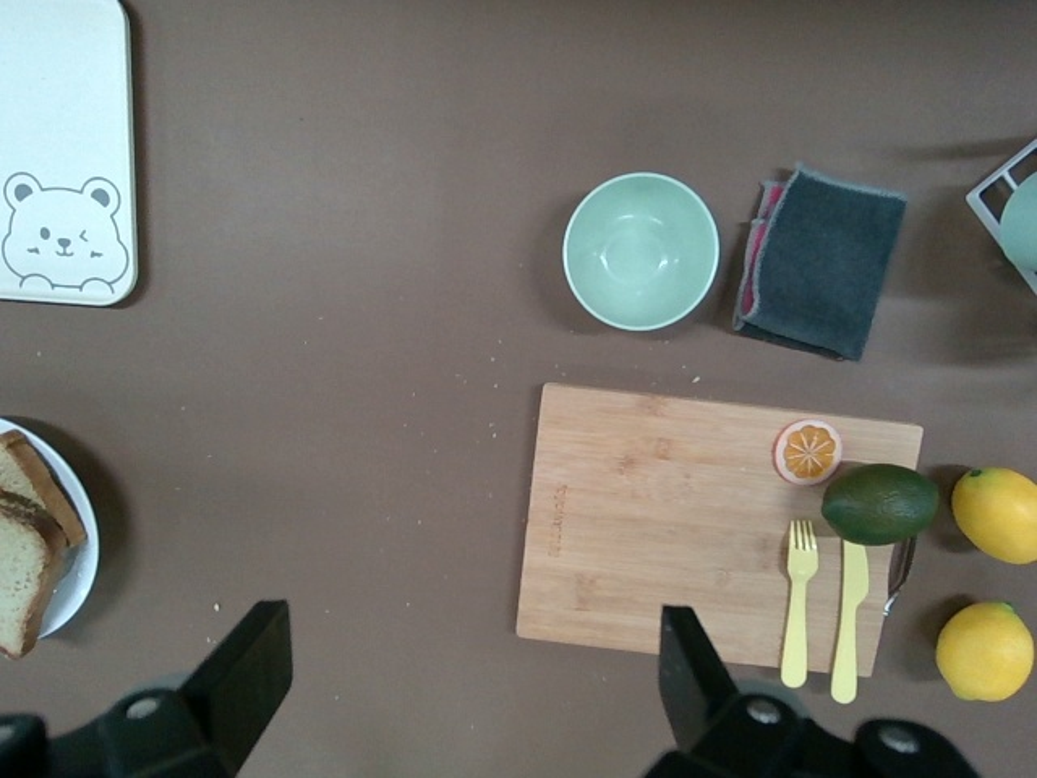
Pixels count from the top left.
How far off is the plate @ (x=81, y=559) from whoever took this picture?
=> 572 millimeters
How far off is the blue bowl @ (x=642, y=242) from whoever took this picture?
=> 520 millimeters
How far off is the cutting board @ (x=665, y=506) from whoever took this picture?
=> 553 millimeters
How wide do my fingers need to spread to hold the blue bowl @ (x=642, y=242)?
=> 119 millimeters
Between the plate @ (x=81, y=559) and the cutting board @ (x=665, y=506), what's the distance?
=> 535 millimeters
